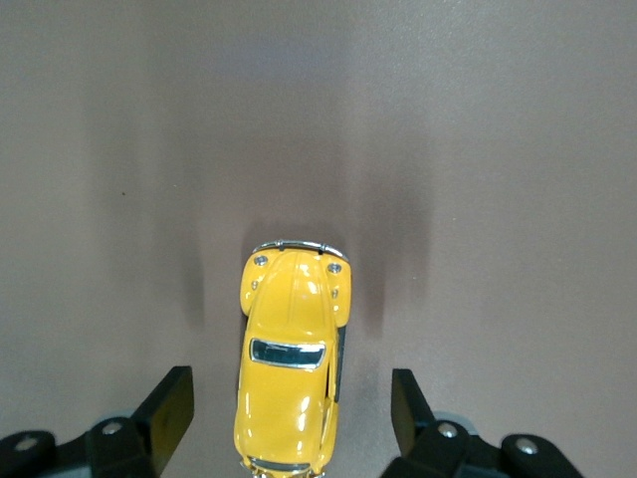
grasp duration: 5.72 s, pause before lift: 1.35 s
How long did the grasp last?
The grasp lasted 5.72 s.
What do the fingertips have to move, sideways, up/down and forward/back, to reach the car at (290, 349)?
Left: 0.0 inches; up: 0.8 inches; back: 0.5 inches.
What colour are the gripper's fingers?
Black
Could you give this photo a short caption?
A small toy vehicle sits on a plain surface between two gripper fingers.
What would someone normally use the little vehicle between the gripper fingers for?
Playing or collecting
